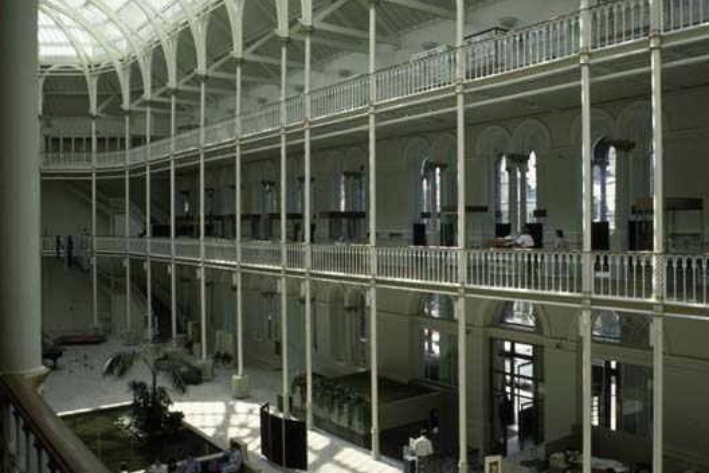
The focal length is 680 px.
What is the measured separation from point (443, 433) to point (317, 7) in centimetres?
1433

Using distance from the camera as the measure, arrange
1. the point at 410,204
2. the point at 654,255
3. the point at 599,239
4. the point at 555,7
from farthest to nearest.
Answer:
the point at 410,204, the point at 555,7, the point at 599,239, the point at 654,255

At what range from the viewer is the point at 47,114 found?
1472 inches

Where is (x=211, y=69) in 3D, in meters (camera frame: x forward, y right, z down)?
(25.94, -5.29, -6.25)

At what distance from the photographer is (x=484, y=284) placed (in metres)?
13.6

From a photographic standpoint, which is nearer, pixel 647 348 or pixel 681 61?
pixel 681 61

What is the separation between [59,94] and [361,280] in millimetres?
26548

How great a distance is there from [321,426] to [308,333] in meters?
2.84

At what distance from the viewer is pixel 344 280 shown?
17.5 meters

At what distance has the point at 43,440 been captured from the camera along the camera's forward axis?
2.32 metres

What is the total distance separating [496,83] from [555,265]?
149 inches

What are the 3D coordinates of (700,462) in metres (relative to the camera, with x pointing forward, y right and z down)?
(13.60, 7.20, 4.72)

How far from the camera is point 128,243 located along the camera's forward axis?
31.5 metres

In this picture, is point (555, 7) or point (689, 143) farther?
point (555, 7)

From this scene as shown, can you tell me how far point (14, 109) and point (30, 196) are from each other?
406mm

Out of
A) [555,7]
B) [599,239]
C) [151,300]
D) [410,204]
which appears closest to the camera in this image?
[599,239]

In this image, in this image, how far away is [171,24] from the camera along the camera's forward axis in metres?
27.5

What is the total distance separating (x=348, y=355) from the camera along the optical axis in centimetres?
2434

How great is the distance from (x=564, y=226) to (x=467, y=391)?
5489mm

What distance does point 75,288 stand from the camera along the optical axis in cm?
3634

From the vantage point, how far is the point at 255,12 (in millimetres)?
25521

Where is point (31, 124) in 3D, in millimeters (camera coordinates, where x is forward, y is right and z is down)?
(3359, -1511, -530)
